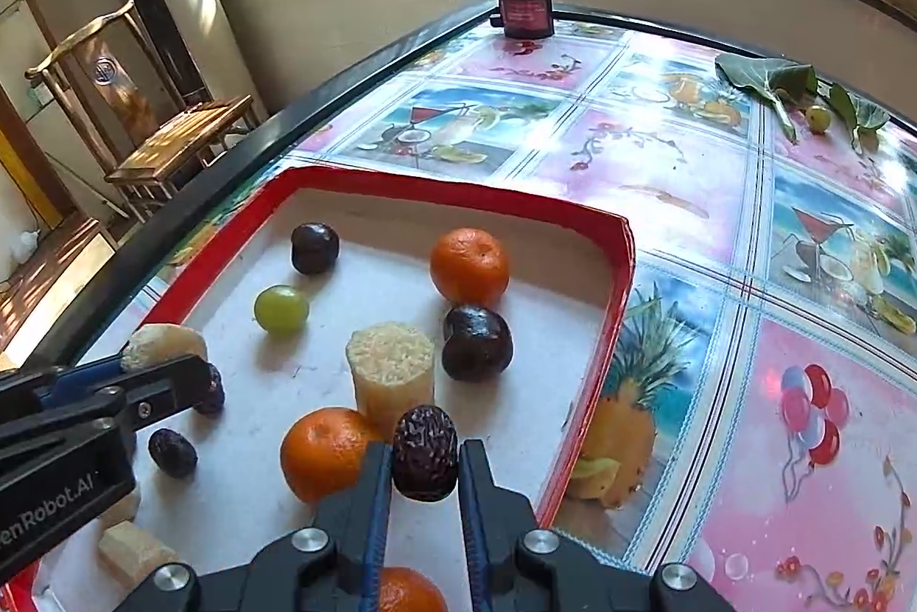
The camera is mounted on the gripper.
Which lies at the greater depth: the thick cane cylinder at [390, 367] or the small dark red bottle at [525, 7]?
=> small dark red bottle
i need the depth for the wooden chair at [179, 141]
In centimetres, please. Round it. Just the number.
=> 111
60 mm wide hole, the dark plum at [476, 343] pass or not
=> Yep
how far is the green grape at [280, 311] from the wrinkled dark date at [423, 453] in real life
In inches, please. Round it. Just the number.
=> 4
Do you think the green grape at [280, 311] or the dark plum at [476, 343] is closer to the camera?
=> dark plum
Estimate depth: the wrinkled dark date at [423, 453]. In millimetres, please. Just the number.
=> 116
